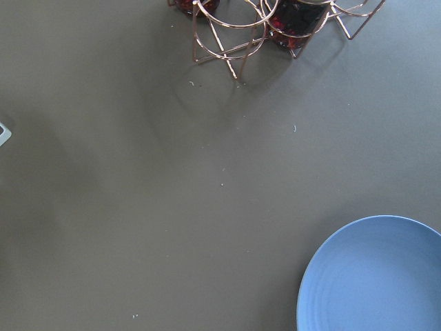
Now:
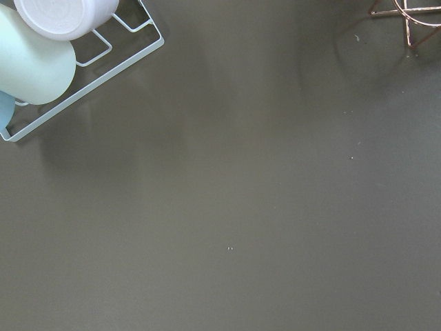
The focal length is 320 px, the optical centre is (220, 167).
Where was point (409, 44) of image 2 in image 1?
[235, 76]
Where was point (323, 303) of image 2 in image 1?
out of view
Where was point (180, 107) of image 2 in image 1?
[44, 189]
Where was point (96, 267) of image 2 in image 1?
out of view
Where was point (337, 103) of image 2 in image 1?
[194, 141]
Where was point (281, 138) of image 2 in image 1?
[153, 187]
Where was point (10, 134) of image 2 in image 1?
out of view
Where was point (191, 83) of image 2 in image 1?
[50, 163]
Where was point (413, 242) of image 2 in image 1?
[301, 241]
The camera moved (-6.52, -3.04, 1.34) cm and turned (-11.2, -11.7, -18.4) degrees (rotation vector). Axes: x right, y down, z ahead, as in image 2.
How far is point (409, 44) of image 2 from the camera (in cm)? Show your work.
In image 1: (235, 76)
Lens distortion: small
Corrected for the turn = (235, 76) rotated by (11.2, 11.7, 18.4) degrees = (348, 21)
Disparity in x = 348 - 409 = -61 px
Pixels from centre = 348 - 220 = 128 px
Depth = (focal length * move right - pixels from centre * move ahead) / disparity = (320 * (-6.52) - 128 * 1.34) / (-61) = (-2086.4 - 171.52) / (-61) = -2257.92 / (-61) = 37.0 cm
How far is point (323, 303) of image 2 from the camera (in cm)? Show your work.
In image 1: out of view, so can't triangulate
Depth ≈ 36.8 cm
